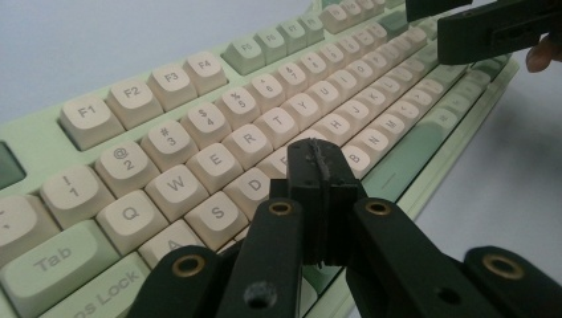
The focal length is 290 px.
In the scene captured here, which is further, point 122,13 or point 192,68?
point 122,13

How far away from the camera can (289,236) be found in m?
0.063

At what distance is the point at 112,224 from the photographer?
0.314ft

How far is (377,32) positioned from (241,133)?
14.0 cm

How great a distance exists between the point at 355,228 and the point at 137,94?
106mm

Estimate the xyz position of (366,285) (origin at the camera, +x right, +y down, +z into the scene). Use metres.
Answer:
(0.021, 0.031, 0.070)

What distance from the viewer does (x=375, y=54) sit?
0.194 m

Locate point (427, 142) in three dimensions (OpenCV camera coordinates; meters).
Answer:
(0.082, -0.009, 0.160)

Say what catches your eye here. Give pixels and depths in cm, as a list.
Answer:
- keyboard [200, 133]: 12.4 cm

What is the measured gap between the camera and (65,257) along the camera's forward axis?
0.087 m

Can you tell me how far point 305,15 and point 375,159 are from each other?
0.112 meters

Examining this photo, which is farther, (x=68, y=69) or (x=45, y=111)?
(x=68, y=69)

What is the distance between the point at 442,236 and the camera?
15.9cm

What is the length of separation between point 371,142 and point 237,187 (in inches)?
2.89

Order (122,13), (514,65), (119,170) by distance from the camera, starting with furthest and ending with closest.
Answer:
(514,65) → (122,13) → (119,170)

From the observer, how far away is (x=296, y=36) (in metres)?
0.176

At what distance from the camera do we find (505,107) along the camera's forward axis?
0.246m

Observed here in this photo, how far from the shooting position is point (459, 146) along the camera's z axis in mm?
173
